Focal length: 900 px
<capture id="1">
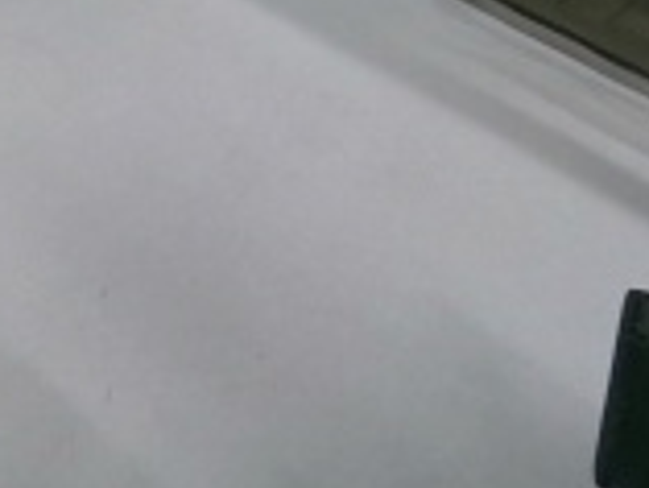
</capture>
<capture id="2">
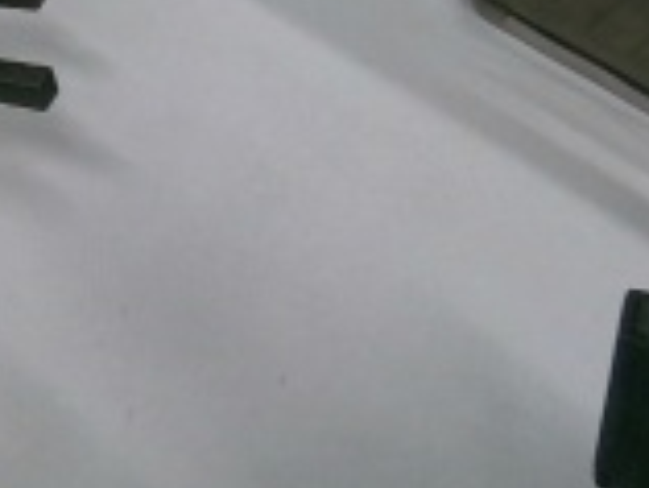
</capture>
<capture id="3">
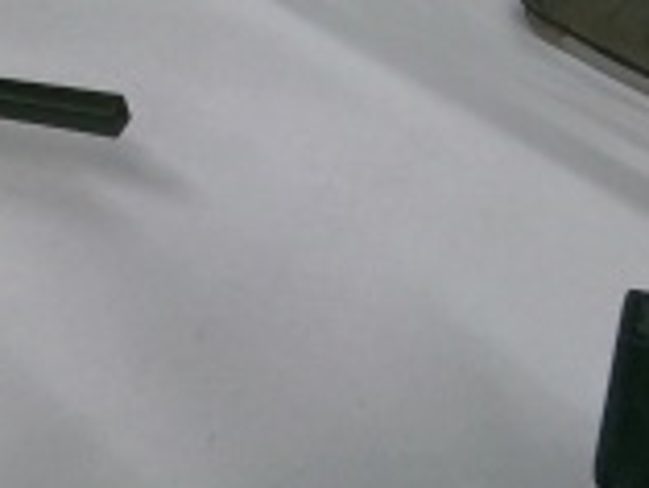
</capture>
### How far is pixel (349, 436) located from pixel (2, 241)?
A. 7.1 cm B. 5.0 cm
A. 7.1 cm

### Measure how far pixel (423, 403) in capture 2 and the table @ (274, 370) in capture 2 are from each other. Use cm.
2.4 cm

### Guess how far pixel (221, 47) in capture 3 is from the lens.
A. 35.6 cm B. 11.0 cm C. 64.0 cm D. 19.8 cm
D. 19.8 cm

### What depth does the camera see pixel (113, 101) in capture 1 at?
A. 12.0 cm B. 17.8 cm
B. 17.8 cm

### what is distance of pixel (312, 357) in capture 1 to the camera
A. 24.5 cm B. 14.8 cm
B. 14.8 cm

